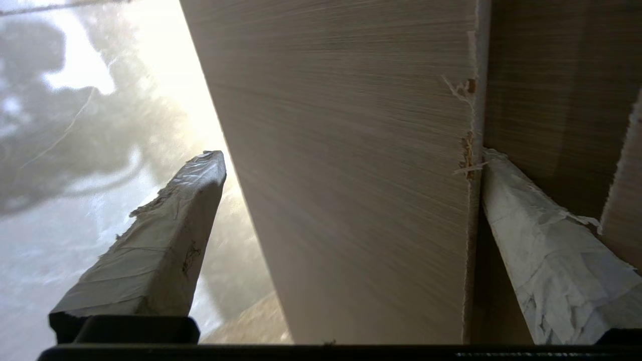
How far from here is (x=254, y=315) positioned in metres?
0.563

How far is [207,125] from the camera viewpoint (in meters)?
0.429

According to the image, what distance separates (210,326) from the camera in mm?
536

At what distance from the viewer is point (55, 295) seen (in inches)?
15.54

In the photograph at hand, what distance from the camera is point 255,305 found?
570 millimetres

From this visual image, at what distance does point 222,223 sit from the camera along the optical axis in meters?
0.498

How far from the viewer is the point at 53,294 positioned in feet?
1.291

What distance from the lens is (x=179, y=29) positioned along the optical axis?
375 mm
